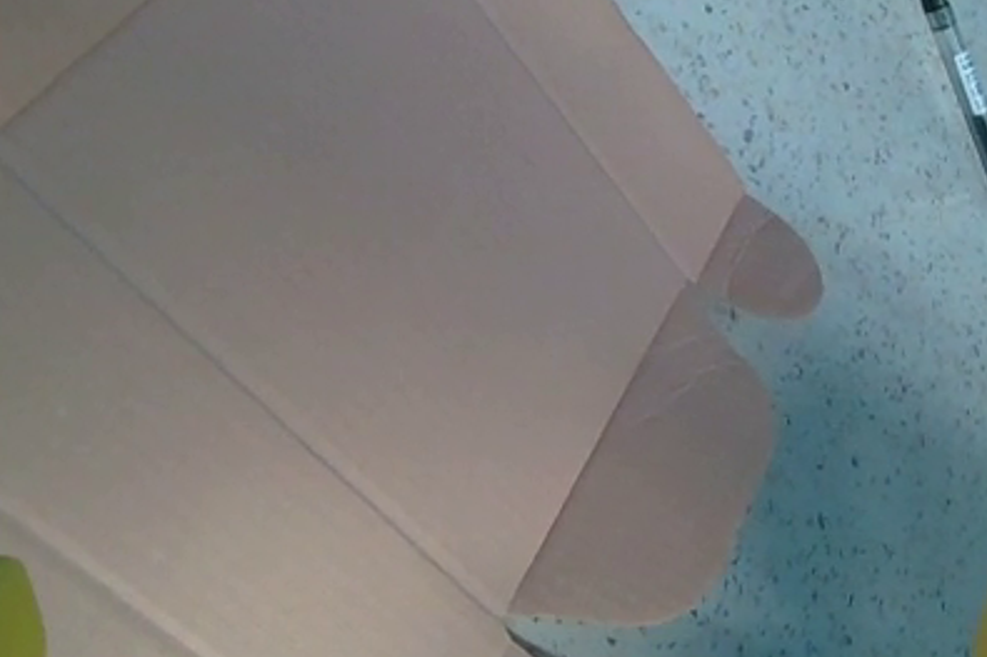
**What lateral offset separates the paper box near (x=301, y=335) from the gripper's fingertips?
1: 4.0 centimetres to the left 2: 4.0 centimetres to the right**
1

**The pen near (x=945, y=28), left or right of the fingertips, and how much?
1: 16.8 centimetres to the right 2: 16.8 centimetres to the left**
1

**Advance the TCP 4 centimetres along its approach direction: would it remain short of the paper box near (x=301, y=335)?
1: No 2: Yes**
2

